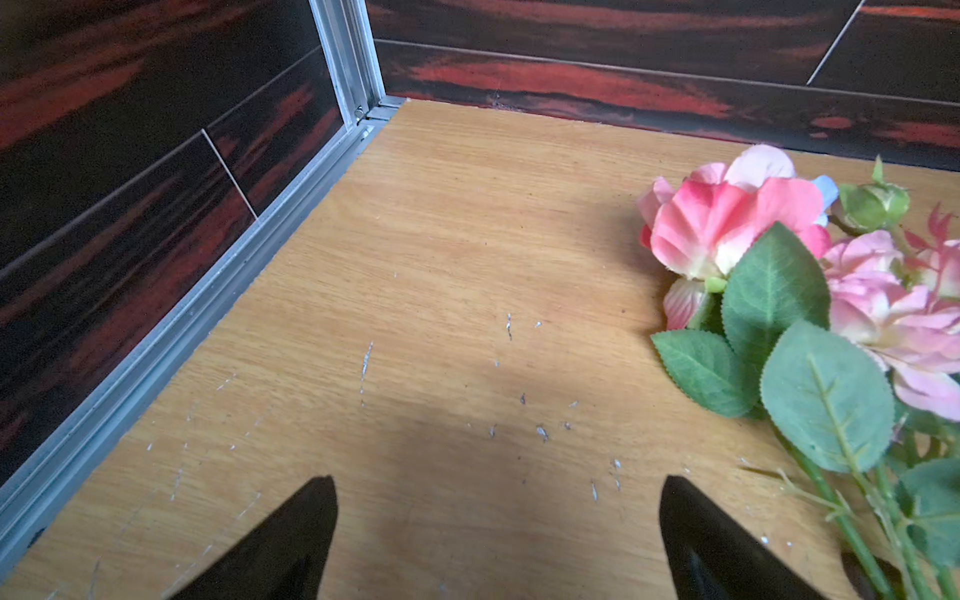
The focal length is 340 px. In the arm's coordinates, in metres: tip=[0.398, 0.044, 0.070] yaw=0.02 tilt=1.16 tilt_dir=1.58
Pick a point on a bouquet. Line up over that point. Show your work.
Bouquet: at (811, 336)
Spot straight below the gripper: (485, 528)
Error right in the picture ~ 0.134 m
Error up in the picture ~ 0.055 m
Picture right, in the arm's axes = (cos(yaw), sin(yaw)) = (cos(0.02), sin(0.02)) = (1.000, 0.020)
Picture up, in the arm's axes = (-sin(yaw), cos(yaw)) = (-0.020, 1.000)
Move = error right * picture right + error up * picture up = 0.134 * (1.000, 0.020) + 0.055 * (-0.020, 1.000) = (0.133, 0.058) m
Goal = tip + move = (0.398, 0.044) + (0.133, 0.058) = (0.531, 0.102) m
Length of the move = sqrt(0.133**2 + 0.058**2) = 0.145 m
Lined up to begin with (within 0.02 m)? 0.145 >= 0.02, so no
